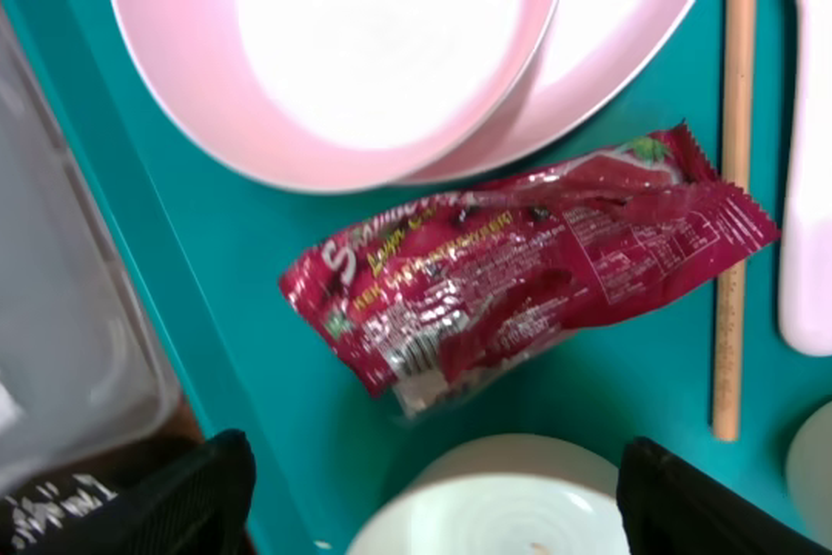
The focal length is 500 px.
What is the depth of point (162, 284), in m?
0.19
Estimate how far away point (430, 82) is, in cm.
16.0
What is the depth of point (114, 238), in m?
0.19
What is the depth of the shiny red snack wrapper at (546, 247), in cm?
14.8
